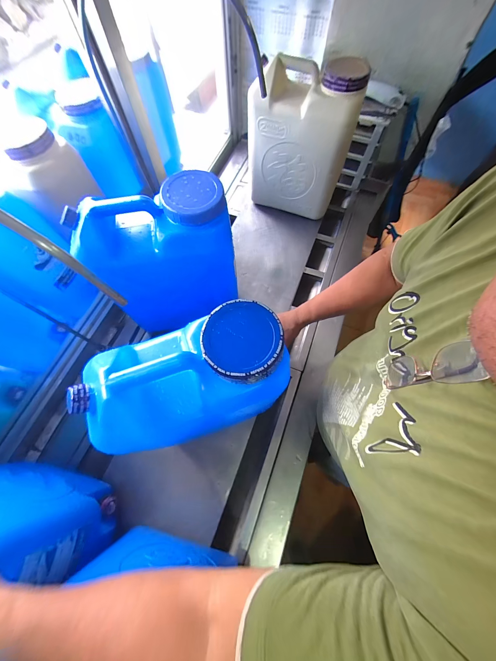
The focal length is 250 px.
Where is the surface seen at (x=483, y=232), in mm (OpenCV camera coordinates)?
(215, -90, 226)

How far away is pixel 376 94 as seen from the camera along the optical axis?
31.47 inches

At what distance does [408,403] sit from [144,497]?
0.71 metres

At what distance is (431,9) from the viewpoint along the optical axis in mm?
643

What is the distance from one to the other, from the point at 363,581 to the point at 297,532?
1210 millimetres

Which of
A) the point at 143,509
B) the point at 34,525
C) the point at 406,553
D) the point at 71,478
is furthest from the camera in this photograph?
the point at 143,509

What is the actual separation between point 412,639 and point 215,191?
551 mm

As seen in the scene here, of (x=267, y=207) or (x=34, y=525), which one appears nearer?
(x=34, y=525)

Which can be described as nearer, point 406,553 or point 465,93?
point 406,553

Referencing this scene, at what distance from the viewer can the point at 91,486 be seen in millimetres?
589

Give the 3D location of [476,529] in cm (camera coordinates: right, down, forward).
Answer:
(13.3, 11.6, 14.4)

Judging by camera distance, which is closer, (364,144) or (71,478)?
(71,478)

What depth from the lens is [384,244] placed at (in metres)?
1.31

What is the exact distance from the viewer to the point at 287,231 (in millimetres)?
973

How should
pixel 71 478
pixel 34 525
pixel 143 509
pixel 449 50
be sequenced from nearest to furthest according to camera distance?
pixel 34 525
pixel 71 478
pixel 143 509
pixel 449 50

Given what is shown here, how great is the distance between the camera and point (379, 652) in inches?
5.55

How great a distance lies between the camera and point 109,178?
2.492ft

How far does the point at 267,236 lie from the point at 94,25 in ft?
2.15

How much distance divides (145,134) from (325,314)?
684 millimetres

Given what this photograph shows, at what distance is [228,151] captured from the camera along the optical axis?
1180mm

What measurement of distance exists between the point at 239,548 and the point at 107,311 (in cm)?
76.5

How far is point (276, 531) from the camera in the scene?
1.980ft

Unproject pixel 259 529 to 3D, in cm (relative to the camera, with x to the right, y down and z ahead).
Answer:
(2.7, 49.0, 60.9)
